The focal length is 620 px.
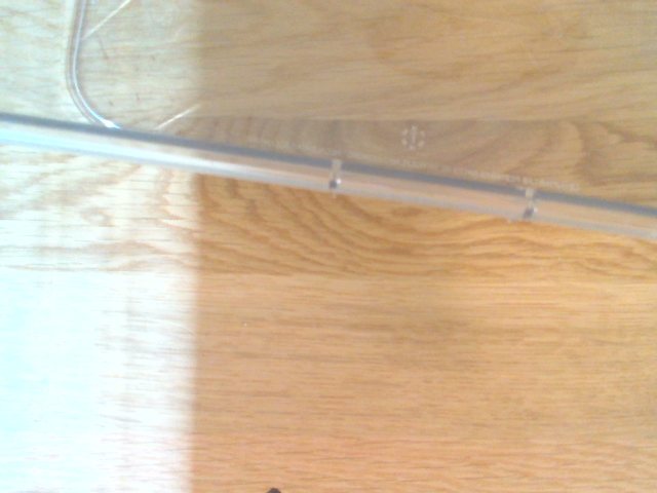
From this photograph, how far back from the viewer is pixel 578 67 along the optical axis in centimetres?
20.8

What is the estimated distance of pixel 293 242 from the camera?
0.21 metres

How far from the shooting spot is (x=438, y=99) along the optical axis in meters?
0.21

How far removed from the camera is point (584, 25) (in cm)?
20.8

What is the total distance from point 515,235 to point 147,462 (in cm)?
14.1

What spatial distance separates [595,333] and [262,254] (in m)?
0.11

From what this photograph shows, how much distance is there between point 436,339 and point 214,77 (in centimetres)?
11.4

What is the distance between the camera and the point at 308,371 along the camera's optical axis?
0.669 feet

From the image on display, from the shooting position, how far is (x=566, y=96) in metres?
0.21

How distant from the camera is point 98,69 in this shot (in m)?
0.21

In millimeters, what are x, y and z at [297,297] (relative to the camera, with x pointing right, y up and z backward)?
(-11, -19, -205)

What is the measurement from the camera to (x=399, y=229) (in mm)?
206

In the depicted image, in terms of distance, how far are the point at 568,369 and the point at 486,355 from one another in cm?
2.7

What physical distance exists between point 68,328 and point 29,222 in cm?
3.7

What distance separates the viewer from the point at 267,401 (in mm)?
204

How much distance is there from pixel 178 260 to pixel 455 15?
0.12 meters

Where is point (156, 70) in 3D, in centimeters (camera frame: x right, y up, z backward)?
(-5.8, 5.7, -20.9)

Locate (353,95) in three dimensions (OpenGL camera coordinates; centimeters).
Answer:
(0.8, 4.9, -20.8)
